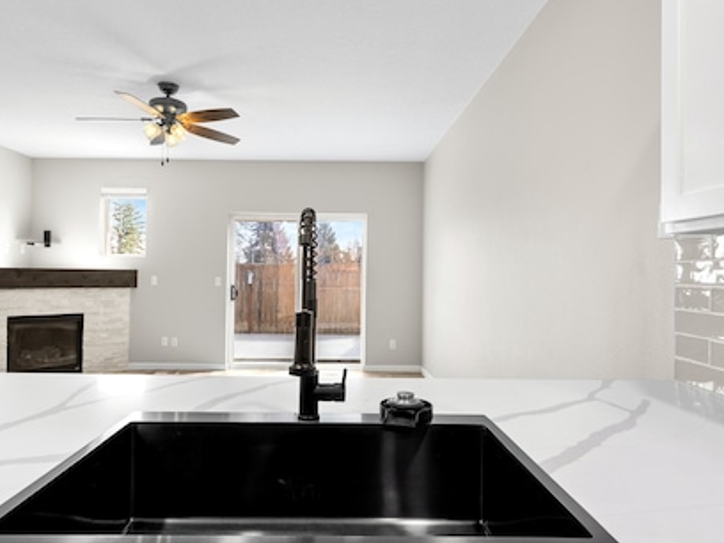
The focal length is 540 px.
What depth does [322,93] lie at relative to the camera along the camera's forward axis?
4.21m

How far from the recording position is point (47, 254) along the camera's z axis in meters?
6.62

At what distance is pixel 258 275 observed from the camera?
267 inches

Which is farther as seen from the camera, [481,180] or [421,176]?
[421,176]

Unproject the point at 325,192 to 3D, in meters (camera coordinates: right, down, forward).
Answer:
(-0.47, -0.99, 6.71)

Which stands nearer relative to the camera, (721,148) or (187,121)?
(721,148)

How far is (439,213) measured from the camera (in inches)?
223

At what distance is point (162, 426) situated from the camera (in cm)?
102

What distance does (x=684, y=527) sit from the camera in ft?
2.10

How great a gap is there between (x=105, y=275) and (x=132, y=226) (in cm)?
81

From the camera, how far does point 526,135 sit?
3.04 meters

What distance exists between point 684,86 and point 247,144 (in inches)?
204

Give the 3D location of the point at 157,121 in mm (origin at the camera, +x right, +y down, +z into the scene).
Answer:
(-1674, -1219, 4273)

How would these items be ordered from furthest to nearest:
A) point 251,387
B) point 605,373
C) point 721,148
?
1. point 605,373
2. point 251,387
3. point 721,148

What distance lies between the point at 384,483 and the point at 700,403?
79 centimetres

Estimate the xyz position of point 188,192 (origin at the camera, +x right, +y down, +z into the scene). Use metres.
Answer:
(-2.18, -0.99, 6.62)

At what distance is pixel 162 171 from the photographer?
6.58m

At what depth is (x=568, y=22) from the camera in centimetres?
251

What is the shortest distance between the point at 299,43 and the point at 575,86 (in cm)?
173

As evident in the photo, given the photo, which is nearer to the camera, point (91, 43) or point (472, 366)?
point (91, 43)

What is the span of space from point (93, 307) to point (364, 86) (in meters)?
4.17

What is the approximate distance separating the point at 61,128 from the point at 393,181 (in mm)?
3742

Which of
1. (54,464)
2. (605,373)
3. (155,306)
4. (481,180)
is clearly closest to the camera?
(54,464)
